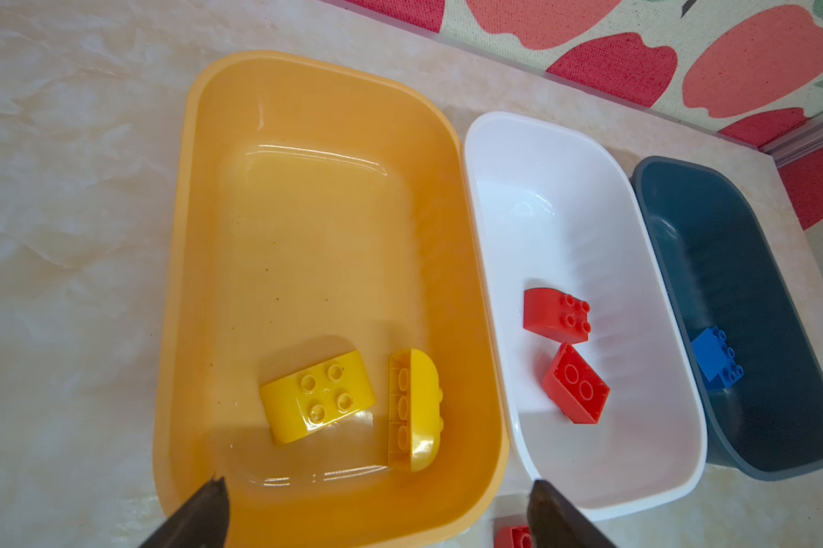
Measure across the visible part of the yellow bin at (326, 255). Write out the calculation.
Actual size: about 16.1 cm
Edge pixels: (166, 306), (490, 333)
Size in the image = sqrt((490 - 166)^2 + (333 - 306)^2) = 325 px
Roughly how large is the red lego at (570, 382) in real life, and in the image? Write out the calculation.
Actual size: about 5.3 cm
Edge pixels: (551, 361), (600, 415)
Size in the image = sqrt((600 - 551)^2 + (415 - 361)^2) = 73 px
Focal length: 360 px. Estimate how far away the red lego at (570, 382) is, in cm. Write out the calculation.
Depth = focal length * actual size / size in the image = 360 * 5.3 / 73 = 26.1 cm
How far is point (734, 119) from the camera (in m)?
0.54
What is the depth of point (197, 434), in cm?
18.5
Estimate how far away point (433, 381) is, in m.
0.22
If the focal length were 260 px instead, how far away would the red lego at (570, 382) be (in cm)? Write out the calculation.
Depth = focal length * actual size / size in the image = 260 * 5.3 / 73 = 18.9 cm
